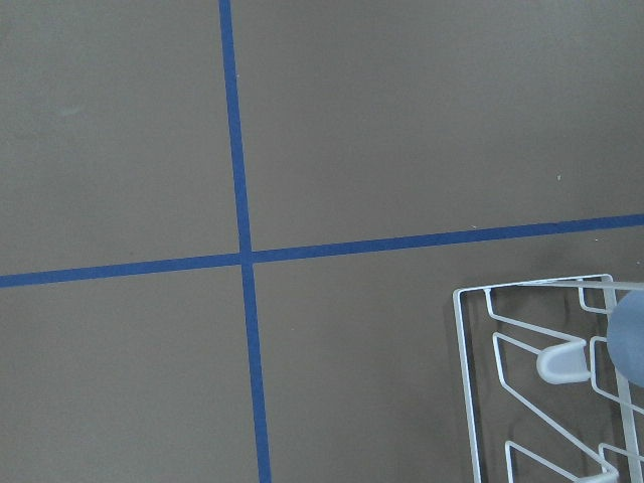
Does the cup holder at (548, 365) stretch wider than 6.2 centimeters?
no

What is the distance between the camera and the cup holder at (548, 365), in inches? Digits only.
9.4

